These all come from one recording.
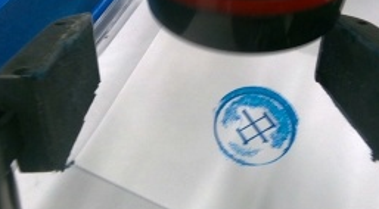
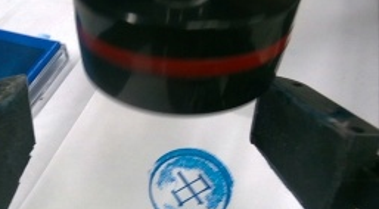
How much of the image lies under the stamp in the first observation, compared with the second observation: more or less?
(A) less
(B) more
B
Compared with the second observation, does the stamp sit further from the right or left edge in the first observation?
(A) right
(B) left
B
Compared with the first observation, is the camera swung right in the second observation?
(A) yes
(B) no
A
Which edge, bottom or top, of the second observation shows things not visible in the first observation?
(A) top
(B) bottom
A
